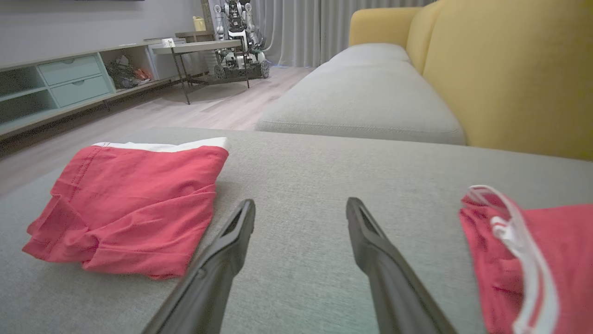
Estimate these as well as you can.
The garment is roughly 6 inches across.
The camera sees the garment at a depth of 9 inches.
